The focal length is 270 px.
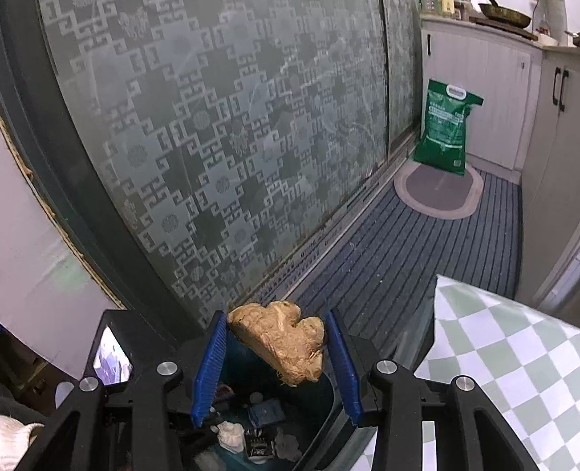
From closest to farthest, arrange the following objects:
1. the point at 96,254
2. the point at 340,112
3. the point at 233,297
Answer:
the point at 96,254 < the point at 233,297 < the point at 340,112

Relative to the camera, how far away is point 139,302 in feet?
1.183

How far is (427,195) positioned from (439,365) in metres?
1.030

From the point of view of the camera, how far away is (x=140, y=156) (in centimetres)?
30.9

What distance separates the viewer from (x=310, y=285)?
0.785m

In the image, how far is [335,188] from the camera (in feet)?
2.494

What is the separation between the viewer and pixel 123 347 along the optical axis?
14.8 centimetres

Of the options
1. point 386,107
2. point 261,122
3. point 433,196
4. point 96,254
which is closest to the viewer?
point 96,254

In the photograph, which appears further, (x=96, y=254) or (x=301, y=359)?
(x=96, y=254)

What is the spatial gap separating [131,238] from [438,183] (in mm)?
1178

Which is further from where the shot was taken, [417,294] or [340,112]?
[417,294]

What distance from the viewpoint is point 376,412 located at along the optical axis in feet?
0.200

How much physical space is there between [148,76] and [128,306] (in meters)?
0.323

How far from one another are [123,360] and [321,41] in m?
0.636

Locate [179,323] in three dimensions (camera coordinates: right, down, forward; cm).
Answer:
(-20.3, 16.1, 45.5)

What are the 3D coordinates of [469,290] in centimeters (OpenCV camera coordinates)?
(15.4, 4.5, 19.2)

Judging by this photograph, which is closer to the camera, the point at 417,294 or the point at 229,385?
the point at 229,385

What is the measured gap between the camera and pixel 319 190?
0.697 meters

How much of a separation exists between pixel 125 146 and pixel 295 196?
0.398 m

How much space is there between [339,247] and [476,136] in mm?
943

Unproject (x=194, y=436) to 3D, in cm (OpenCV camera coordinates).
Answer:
(-7.7, 16.6, 17.2)

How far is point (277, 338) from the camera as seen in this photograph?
10.7 centimetres

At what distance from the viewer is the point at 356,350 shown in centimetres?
8.5
